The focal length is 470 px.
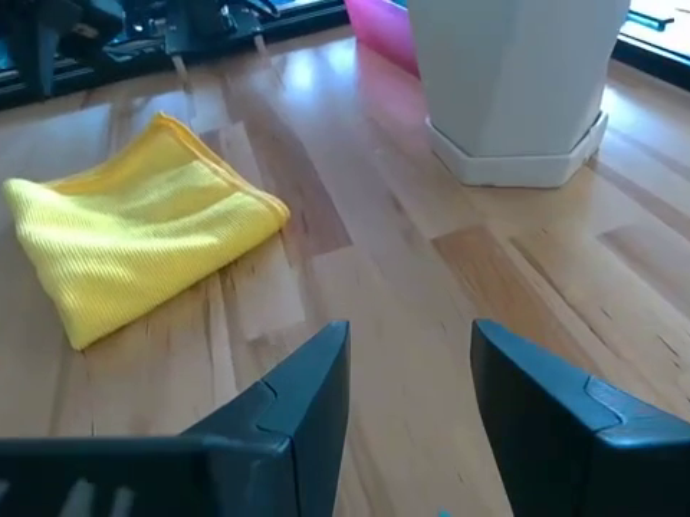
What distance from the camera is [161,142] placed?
39.6 centimetres

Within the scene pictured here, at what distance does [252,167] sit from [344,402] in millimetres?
330

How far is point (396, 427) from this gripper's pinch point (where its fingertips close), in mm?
112

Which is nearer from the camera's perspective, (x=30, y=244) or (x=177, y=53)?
(x=30, y=244)

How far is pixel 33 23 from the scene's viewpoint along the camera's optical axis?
0.987ft

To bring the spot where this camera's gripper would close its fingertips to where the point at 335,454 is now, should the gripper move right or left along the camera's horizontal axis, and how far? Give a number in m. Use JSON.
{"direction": "left", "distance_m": 0.019}

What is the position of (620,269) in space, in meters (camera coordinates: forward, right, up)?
(0.247, 0.152, -0.006)

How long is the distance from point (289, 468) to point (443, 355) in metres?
0.182

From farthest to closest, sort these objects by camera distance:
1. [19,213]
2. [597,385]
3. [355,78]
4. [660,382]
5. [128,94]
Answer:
[128,94]
[355,78]
[19,213]
[660,382]
[597,385]

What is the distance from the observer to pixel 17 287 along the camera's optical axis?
32.6cm

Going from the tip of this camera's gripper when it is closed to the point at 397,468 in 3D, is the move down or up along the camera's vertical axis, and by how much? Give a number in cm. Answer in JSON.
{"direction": "down", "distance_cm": 6.8}

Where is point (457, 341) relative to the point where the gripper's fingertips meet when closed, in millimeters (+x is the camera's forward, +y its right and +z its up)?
(124, 40, -22)

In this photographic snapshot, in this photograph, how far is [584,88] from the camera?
0.266 meters

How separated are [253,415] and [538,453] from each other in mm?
44

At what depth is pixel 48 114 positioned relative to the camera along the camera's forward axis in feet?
1.840

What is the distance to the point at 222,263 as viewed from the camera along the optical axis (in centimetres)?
30.1

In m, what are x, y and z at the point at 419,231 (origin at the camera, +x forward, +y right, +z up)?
(0.299, 0.048, 0.017)

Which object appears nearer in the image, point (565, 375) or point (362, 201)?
point (565, 375)

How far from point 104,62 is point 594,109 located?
57.3 cm

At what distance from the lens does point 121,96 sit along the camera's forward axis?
0.569 m

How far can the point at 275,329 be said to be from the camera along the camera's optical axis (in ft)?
0.852

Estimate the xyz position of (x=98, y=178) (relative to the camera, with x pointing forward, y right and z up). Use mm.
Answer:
(388, -198, 64)

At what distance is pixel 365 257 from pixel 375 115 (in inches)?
7.63

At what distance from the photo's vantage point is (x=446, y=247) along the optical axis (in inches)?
11.18

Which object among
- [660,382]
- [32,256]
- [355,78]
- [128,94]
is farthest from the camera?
[128,94]

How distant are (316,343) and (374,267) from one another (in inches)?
7.60

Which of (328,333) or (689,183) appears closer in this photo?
(328,333)
